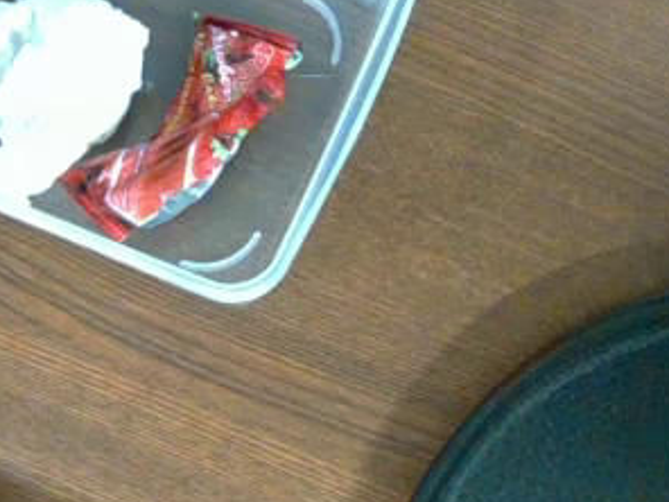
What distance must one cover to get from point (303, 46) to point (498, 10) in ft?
0.322

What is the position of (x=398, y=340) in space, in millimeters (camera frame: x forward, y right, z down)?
(327, 28, 40)

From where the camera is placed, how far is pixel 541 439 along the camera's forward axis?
0.316 metres

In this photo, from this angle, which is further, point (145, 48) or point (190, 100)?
point (145, 48)

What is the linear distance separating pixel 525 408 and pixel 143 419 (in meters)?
0.165

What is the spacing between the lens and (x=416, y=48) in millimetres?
359

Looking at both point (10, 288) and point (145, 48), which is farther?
point (145, 48)

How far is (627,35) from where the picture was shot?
37.2cm

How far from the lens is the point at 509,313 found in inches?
13.17

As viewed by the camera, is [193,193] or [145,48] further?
[145,48]

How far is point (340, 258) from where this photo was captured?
1.092ft

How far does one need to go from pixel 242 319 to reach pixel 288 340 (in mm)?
22

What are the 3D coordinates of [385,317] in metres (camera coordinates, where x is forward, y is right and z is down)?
(0.329, 0.022, 0.030)

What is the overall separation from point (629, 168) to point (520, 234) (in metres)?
0.064

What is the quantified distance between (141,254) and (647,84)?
0.255 meters

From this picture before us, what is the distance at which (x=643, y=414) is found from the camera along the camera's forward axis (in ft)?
1.061

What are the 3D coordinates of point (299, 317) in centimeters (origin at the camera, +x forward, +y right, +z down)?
(32.5, -1.6, 3.0)

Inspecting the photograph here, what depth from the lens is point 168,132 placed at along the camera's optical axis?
0.306 meters

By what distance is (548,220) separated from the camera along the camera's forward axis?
34.6 cm

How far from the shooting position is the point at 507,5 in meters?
0.369

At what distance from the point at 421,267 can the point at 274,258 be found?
0.067 metres
